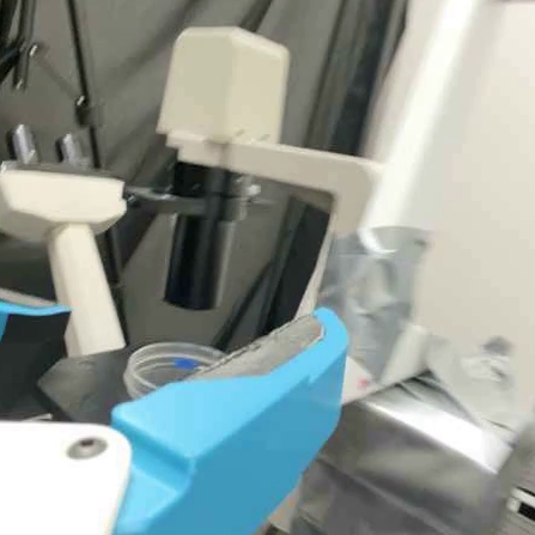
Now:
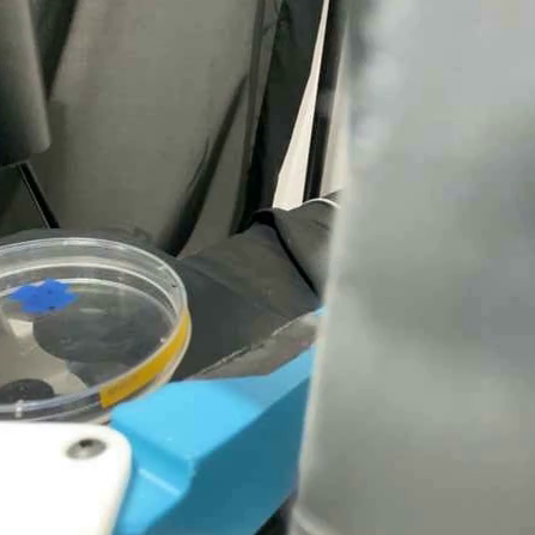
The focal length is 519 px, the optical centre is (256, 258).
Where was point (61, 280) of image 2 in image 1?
[190, 364]
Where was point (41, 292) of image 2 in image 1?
[182, 367]
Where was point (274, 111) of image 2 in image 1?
[290, 288]
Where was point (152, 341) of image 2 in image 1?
hidden
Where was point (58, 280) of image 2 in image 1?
[188, 363]
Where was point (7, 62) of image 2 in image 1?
[219, 281]
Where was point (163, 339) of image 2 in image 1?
hidden
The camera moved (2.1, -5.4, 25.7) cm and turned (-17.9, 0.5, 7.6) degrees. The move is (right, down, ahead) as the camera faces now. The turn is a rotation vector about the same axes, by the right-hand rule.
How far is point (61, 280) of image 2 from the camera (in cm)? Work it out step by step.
Match in image 1: (190, 364)
Lens distortion: small
With the camera's turn undone = (190, 364) rotated by (17.9, -0.5, -7.6) degrees = (190, 209)
Shift in x = 190 − 61 = 129 px
Pixels from centre = 190 − 256 = -66 px
Depth = (focal length × move right − pixels from centre × move ahead) / shift = (519 × 2.1 − (-66) × 25.7) / 129 = (1089.9 − (-1696.2)) / 129 = 2786.1 / 129 = 21.6 cm
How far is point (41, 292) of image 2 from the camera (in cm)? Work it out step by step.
Match in image 1: (182, 367)
Lens distortion: small
With the camera's turn undone = (182, 367) rotated by (17.9, -0.5, -7.6) degrees = (183, 213)
Shift in x = 183 − 41 = 142 px
Pixels from centre = 183 − 256 = -73 px
Depth = (focal length × move right − pixels from centre × move ahead) / shift = (519 × 2.1 − (-73) × 25.7) / 142 = (1089.9 − (-1876.1)) / 142 = 2966 / 142 = 20.9 cm
